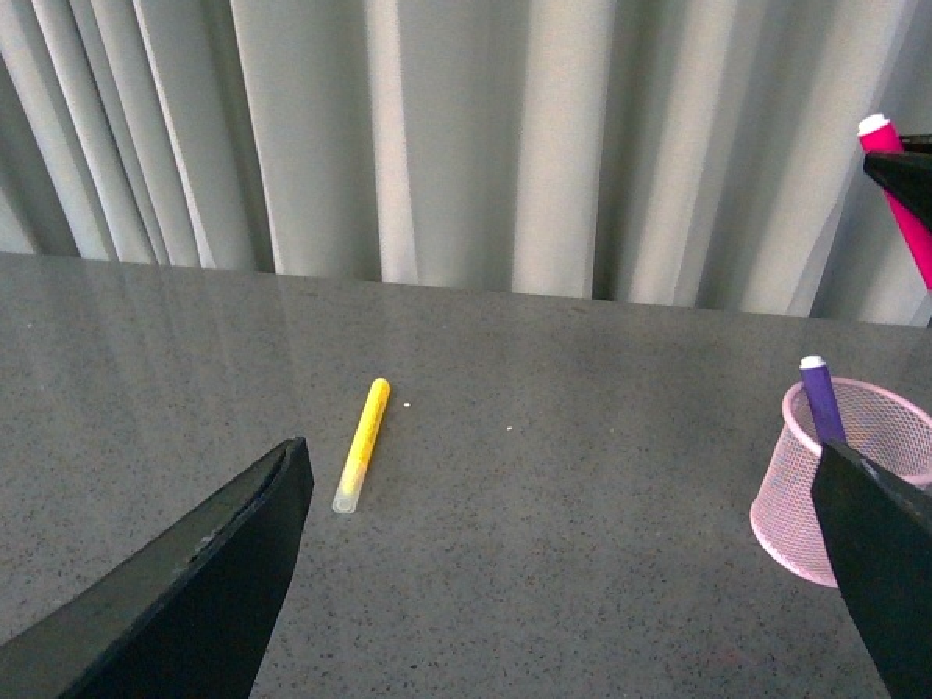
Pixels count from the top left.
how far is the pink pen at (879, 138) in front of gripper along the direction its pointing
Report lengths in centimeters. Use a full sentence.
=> Measured along the approach axis, the fingertips are short of the pink pen at (879, 138) by 22.1 centimeters.
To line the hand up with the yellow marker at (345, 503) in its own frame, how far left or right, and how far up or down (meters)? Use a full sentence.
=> In the gripper frame, pointing the fingers straight at the yellow marker at (345, 503) calls for a shift of 0.110 meters to the left and 0.233 meters down.
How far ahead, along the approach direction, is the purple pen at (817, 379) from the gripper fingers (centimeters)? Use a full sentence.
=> Only counting the approach direction, the purple pen at (817, 379) is forward of the fingertip plane by 22.8 centimeters.
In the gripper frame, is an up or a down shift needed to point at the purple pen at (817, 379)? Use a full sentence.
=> To aim directly at the purple pen at (817, 379), the end effector must shift, in its own frame, down.
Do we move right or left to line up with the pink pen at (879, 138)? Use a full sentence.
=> Aligning the TCP with the pink pen at (879, 138) requires a shift to the right.
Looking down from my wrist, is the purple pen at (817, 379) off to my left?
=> no
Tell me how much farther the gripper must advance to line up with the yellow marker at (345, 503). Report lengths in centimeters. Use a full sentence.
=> In the pointing direction, the distance still to close between the jaws and the yellow marker at (345, 503) is 22.3 centimeters.
